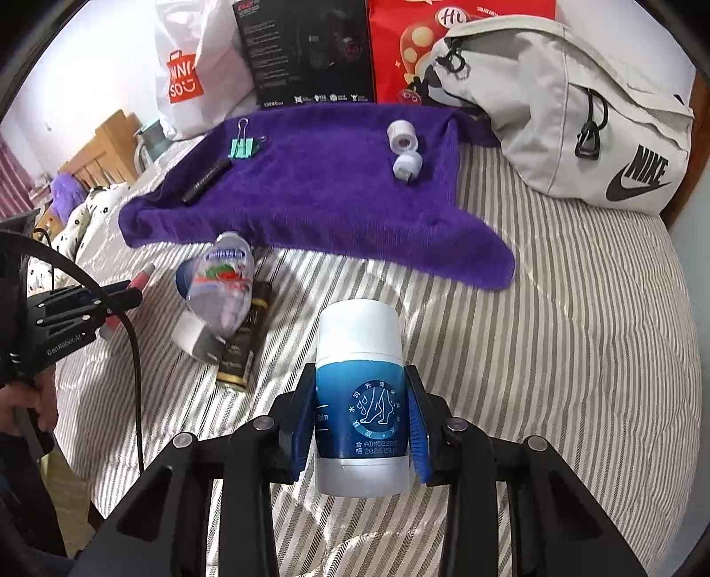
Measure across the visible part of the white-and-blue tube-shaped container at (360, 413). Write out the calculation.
True size ≈ 3.2 cm
Opposite edges: (316, 400), (406, 396)
Apparent size = √((406 − 316)² + (400 − 396)²) = 90 px
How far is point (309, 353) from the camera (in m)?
0.165
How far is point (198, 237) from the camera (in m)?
0.218
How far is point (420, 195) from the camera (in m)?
0.215
